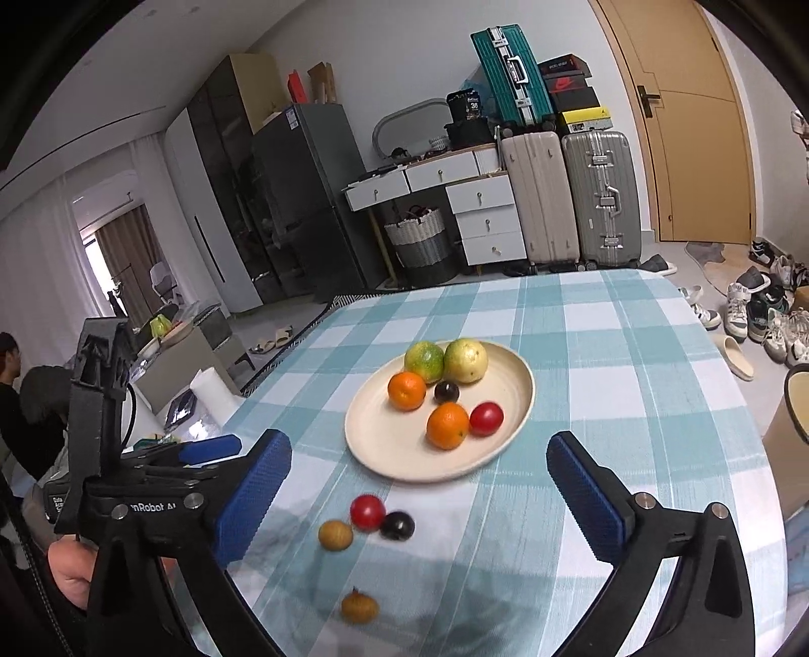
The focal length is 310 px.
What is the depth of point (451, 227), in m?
1.712
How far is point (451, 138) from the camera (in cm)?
132.8
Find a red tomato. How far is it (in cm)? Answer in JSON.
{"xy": [487, 416], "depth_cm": 24.5}
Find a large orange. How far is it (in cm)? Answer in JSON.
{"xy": [448, 425], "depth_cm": 24.1}
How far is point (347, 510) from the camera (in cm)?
22.8
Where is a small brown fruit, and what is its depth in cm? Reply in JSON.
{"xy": [335, 534], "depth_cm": 19.5}
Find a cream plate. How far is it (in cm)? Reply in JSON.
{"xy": [386, 438], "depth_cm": 28.1}
